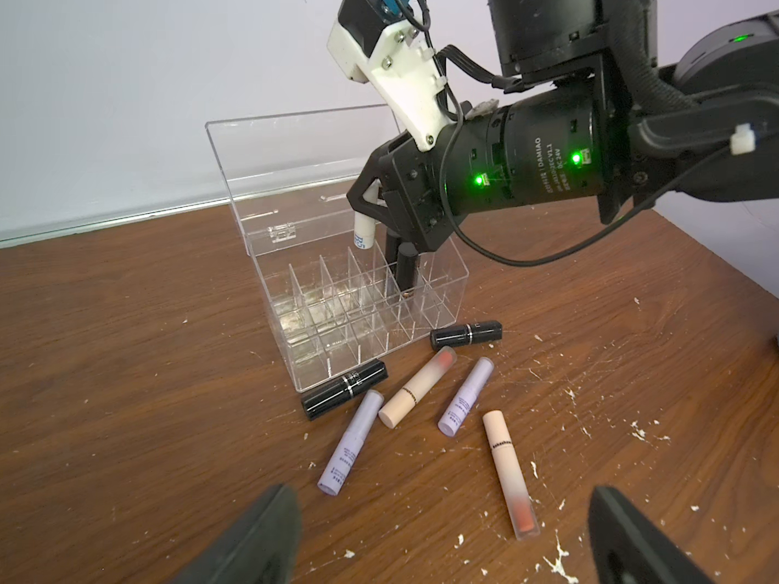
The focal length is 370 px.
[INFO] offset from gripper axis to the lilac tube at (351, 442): left by 6.9 cm and down by 15.0 cm
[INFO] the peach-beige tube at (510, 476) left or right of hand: right
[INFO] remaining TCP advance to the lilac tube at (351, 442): 14.7 cm
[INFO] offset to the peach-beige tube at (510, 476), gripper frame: right by 5.7 cm, down by 17.5 cm and forward by 13.8 cm
